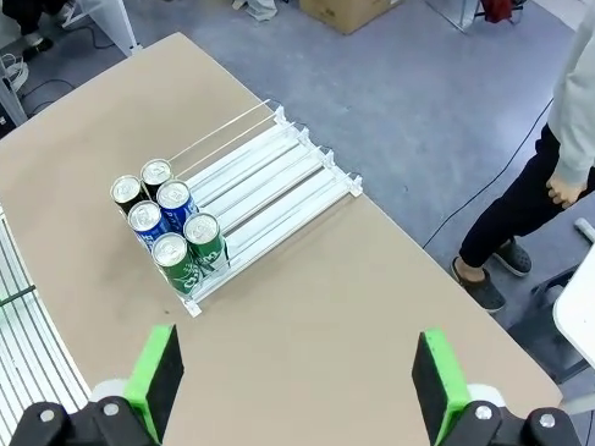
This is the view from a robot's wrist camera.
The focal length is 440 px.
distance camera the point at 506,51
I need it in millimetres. It's about 2363 millimetres away.
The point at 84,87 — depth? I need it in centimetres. 96.2 centimetres, roughly.
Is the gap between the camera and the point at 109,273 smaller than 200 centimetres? Yes
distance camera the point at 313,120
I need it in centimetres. Roughly 205.9 centimetres.
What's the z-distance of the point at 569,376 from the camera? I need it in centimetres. Its depth is about 140.3 centimetres.
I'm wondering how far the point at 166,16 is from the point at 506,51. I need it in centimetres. I get 213.0 centimetres.
